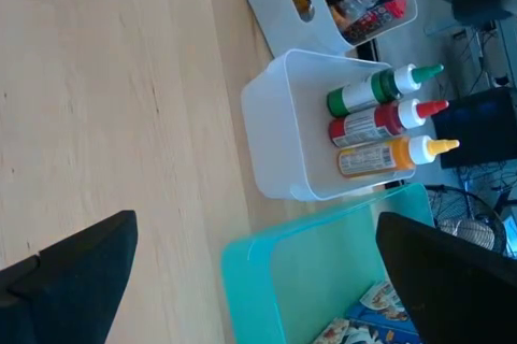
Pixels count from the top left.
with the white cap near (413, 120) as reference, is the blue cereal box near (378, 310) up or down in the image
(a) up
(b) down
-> b
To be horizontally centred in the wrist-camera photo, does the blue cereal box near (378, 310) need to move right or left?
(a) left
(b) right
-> a
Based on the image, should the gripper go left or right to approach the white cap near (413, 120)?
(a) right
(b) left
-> a
